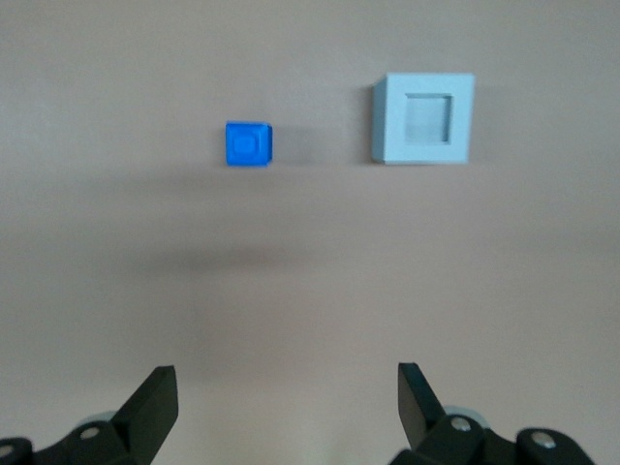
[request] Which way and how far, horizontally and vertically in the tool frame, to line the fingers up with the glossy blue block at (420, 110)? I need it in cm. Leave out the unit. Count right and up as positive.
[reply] [+12.1, +15.1]
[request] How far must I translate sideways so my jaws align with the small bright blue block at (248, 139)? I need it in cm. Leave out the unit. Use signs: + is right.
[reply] -5.9
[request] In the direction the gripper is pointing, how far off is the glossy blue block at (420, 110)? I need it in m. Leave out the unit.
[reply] 0.261
